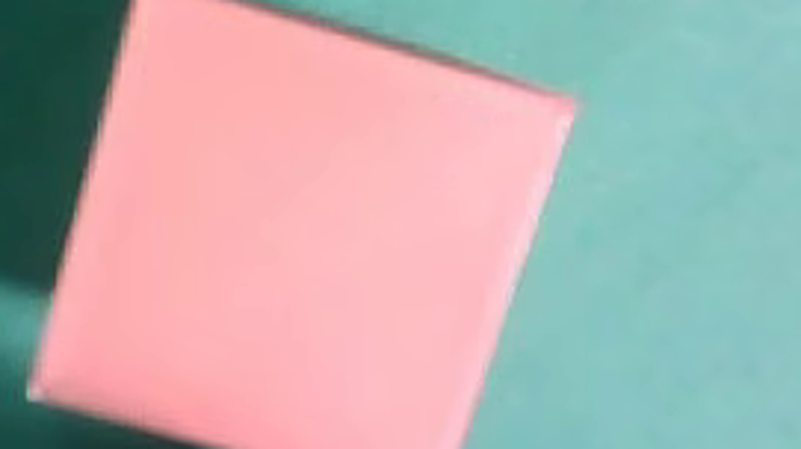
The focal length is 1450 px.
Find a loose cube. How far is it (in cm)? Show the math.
Location: (302, 237)
Endpoints: (80, 183), (506, 305)
Size in the image = sqrt((506 - 80)^2 + (305 - 183)^2) = 443 px
Actual size: about 3.0 cm
Depth = focal length * actual size / size in the image = 1450 * 3.0 / 443 = 9.8 cm
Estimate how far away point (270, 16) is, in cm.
9.5
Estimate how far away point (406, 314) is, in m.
0.098
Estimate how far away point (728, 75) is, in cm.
12.8
